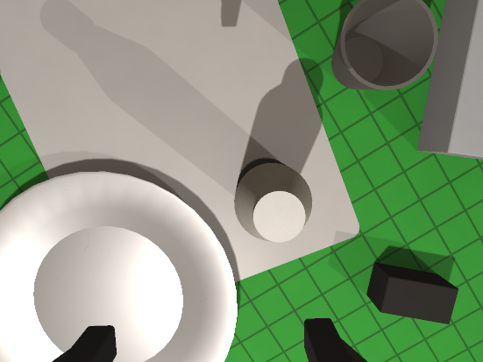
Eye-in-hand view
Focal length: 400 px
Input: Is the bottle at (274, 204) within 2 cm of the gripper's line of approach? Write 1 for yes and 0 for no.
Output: 0
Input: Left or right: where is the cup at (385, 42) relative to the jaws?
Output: Going by the photo, right.
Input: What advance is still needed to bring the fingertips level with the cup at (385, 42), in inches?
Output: 10 in along the approach axis.
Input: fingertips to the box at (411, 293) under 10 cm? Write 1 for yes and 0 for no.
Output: 0
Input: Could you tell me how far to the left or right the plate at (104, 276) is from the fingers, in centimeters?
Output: For the plate at (104, 276): 13 cm left.
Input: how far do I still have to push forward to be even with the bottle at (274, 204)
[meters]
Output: 0.10 m from the fingertips.
